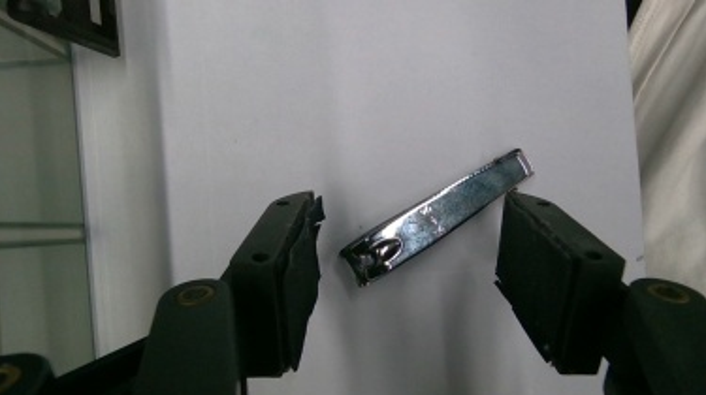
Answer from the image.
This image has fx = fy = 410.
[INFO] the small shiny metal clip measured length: 5.6 cm.
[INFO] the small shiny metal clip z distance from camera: 10.4 cm.
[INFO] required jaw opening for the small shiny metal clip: 1.0 cm.
